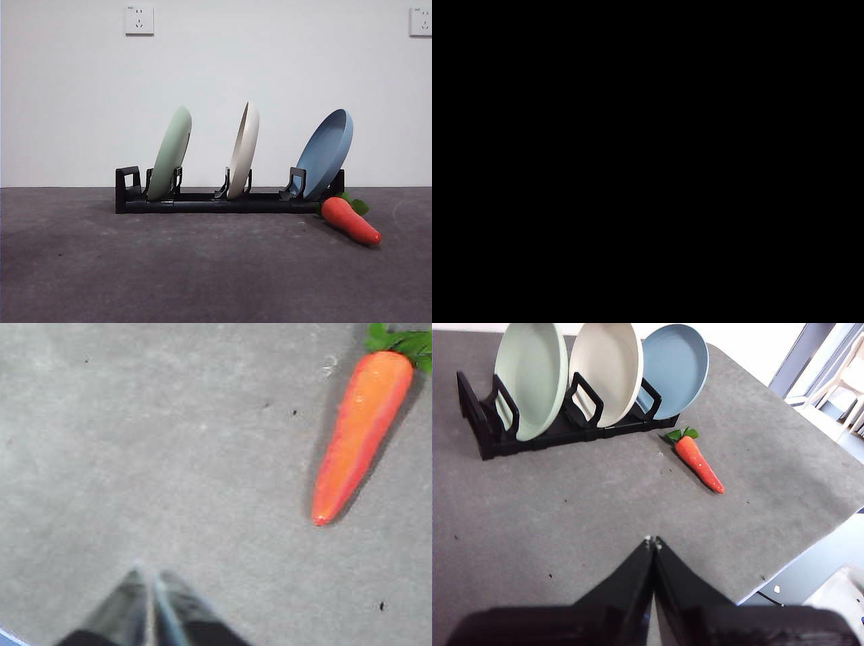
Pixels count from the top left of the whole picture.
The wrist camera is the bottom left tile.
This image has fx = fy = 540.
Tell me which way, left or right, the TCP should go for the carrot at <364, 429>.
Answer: Right.
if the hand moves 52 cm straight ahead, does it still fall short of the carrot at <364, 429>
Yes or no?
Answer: No.
